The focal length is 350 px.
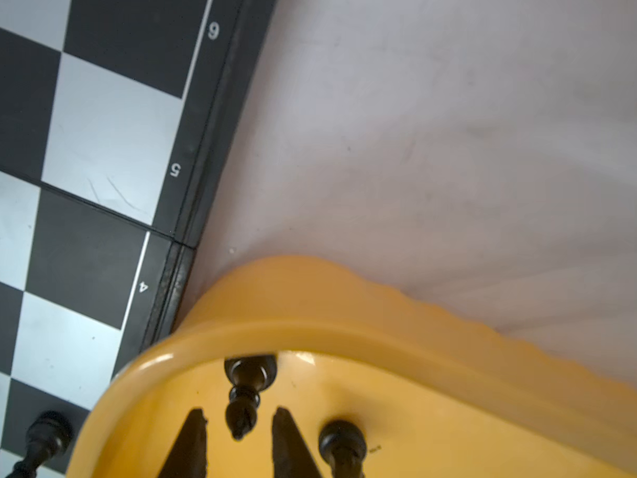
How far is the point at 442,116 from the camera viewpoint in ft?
0.386

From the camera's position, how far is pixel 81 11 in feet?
0.259

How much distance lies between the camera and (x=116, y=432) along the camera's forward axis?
0.223 ft

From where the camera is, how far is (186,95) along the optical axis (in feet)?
0.290

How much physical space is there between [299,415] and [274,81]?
0.116 m

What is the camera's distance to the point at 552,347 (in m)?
0.145

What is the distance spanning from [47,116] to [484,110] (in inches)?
5.08

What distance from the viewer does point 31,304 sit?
10.1cm

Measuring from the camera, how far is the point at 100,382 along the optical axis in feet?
0.368

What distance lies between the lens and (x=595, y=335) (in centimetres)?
14.5

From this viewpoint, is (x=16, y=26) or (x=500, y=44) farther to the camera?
(x=500, y=44)

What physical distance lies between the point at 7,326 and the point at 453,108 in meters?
0.162

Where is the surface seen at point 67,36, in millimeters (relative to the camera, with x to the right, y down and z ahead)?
(-67, -51, 80)

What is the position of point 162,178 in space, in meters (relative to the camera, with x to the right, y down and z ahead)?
(-0.045, -0.016, 0.094)

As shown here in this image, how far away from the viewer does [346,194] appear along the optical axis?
122 mm

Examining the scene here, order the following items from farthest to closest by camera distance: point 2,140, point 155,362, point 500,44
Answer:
point 500,44, point 2,140, point 155,362

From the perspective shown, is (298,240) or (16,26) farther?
(298,240)

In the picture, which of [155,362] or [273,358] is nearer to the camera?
[155,362]

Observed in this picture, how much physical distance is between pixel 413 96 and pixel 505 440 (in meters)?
0.121

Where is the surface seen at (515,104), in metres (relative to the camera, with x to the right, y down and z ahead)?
(0.056, -0.037, 0.119)

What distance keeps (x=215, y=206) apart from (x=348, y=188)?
1.78 inches

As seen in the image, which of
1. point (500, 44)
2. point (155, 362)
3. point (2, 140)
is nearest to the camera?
point (155, 362)

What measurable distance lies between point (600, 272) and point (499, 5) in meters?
0.085
